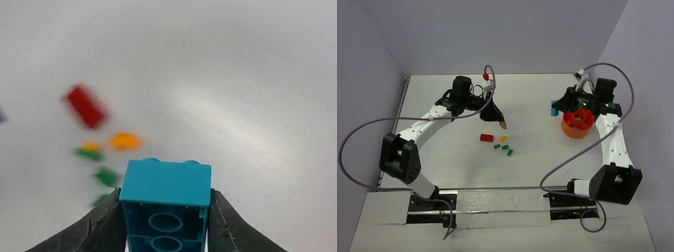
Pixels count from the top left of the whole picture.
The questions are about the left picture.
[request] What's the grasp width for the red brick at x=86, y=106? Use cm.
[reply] 3.6 cm
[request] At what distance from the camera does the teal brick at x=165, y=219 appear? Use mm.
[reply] 139 mm
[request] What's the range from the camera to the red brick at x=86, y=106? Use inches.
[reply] 20.6 in
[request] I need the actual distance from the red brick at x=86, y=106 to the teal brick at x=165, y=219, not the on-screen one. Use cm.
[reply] 41.6 cm
